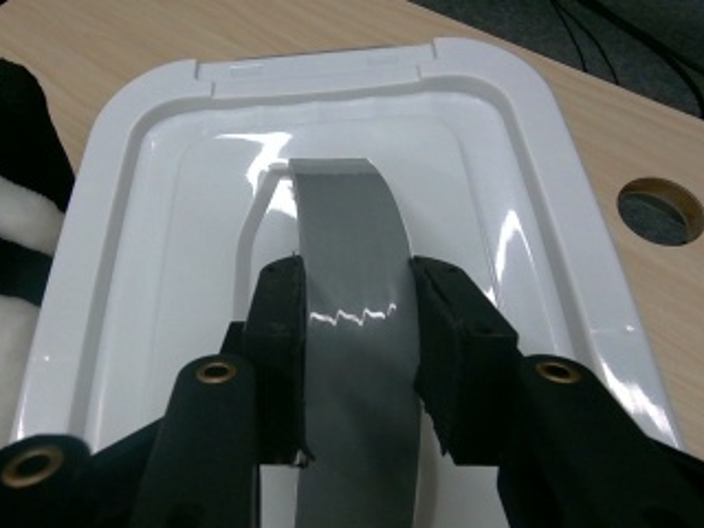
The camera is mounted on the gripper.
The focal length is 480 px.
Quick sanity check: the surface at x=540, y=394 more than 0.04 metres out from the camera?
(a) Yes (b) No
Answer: (a)
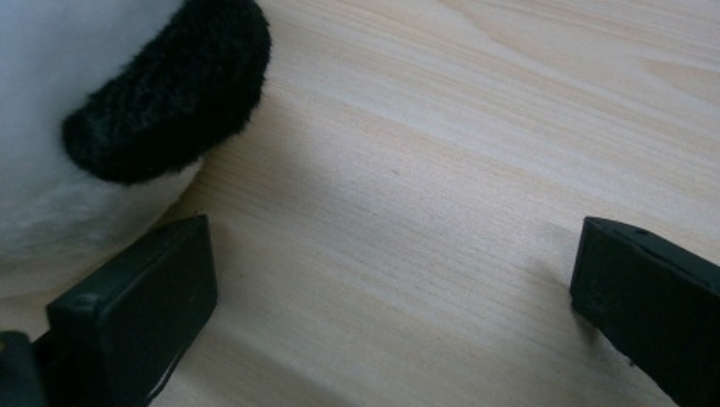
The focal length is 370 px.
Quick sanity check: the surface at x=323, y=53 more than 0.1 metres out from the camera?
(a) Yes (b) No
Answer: (a)
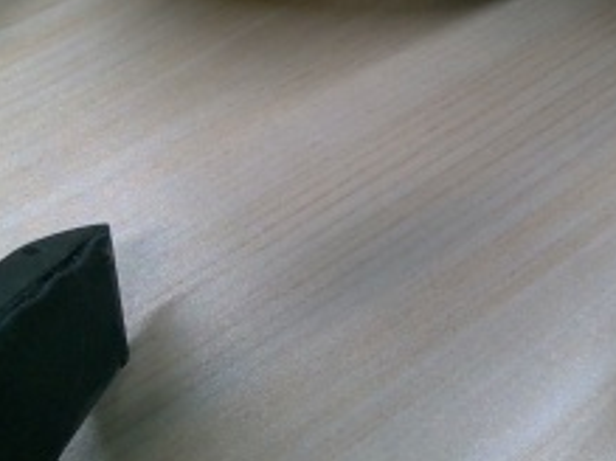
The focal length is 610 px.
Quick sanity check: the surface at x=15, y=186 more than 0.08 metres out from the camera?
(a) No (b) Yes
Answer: (b)
